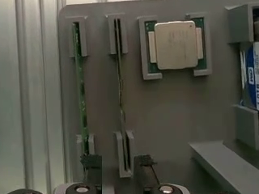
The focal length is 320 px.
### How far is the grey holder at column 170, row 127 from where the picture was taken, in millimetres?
315 mm

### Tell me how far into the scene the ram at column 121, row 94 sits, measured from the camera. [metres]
0.292 m

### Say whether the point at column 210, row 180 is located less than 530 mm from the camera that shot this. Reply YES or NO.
YES

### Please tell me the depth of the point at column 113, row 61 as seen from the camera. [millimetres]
301 mm

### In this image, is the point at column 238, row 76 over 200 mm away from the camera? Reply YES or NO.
YES

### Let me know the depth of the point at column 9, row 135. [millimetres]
307 mm

